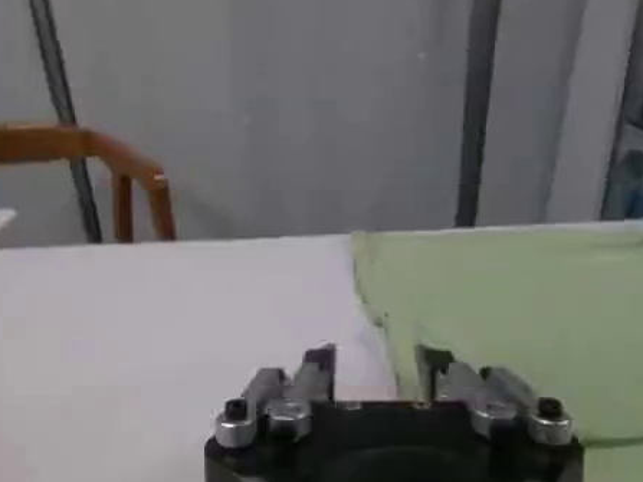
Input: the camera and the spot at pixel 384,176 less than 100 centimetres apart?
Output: No
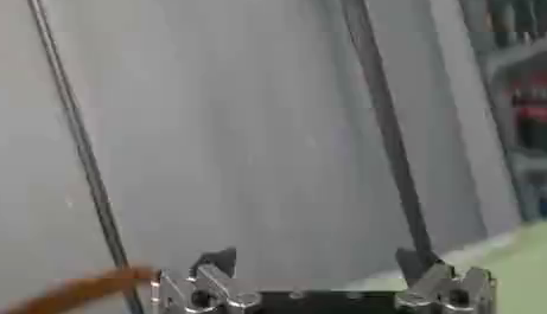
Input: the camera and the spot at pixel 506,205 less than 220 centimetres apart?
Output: Yes
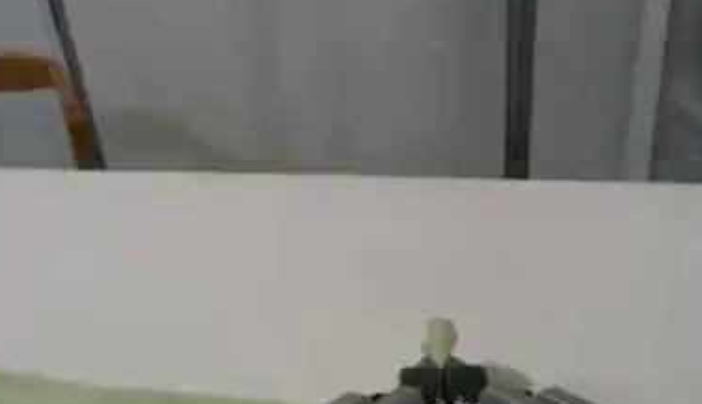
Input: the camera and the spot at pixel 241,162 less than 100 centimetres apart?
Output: No
